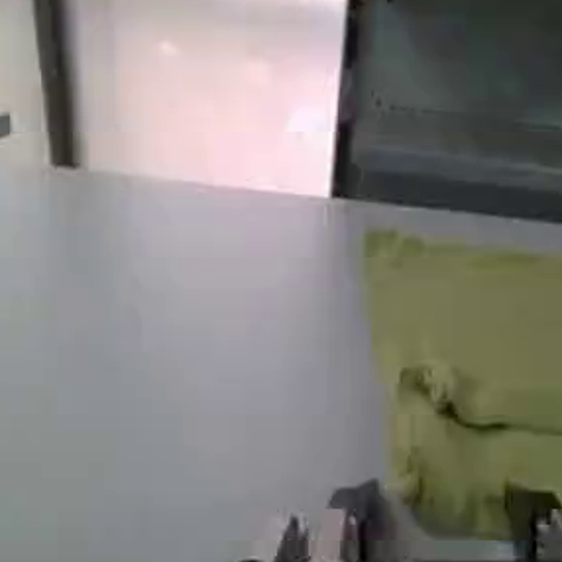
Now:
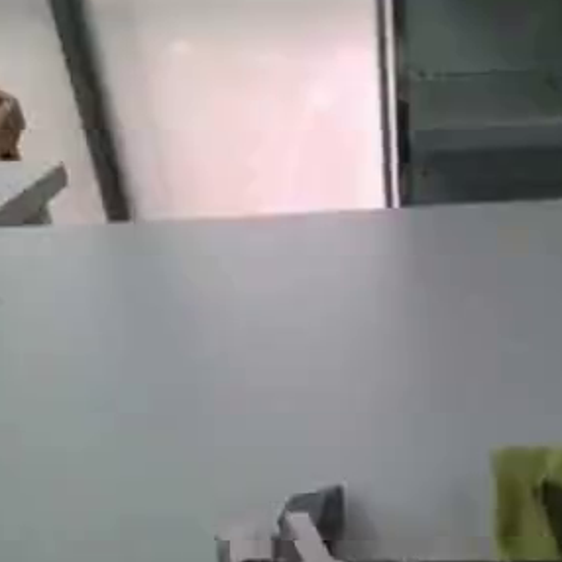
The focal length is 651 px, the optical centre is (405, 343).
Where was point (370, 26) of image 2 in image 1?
[336, 55]
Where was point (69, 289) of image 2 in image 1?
out of view
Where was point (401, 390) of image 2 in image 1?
[254, 315]
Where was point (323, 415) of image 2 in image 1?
[181, 322]
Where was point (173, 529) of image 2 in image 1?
[26, 375]
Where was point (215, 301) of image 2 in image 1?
[117, 234]
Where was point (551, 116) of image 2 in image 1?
[484, 158]
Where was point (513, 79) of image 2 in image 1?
[461, 122]
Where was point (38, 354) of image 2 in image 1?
out of view
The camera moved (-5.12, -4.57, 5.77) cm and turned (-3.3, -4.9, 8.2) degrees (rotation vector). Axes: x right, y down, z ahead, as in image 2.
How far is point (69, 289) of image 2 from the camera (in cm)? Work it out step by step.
Same point in image 1: out of view, so can't triangulate
Depth ≈ 39.4 cm
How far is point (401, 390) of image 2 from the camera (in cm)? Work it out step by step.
Same point in image 1: (254, 315)
Lens distortion: small
With the camera's turn undone = (254, 315) rotated by (3.3, 4.9, -8.2) degrees = (306, 296)
Parallax in x = 306 − 401 = -95 px
Pixels from centre = 306 − 405 = -99 px
Depth = (focal length × move right − pixels from centre × move ahead) ÷ parallax = (651 × (-5.12) − (-99) × 5.77) ÷ (-95) = (-3333.12 − (-571.23)) ÷ (-95) = -2761.89 ÷ (-95) = 29.1 cm
